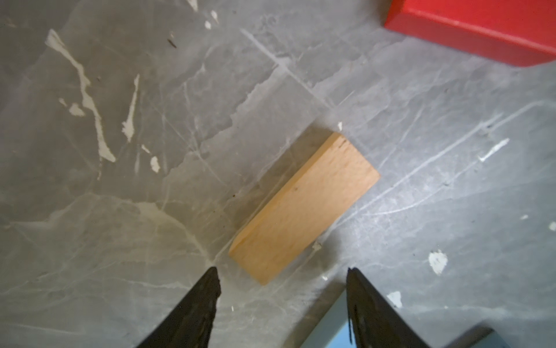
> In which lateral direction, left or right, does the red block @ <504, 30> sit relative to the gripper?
Right.
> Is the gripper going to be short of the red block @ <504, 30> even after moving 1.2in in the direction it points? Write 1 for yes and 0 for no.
0
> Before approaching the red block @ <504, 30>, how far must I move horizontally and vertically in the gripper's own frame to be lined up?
3.1in right and 3.9in up.
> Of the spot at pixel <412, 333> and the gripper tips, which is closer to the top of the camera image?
The gripper tips.
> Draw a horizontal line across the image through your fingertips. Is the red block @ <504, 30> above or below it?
Above.
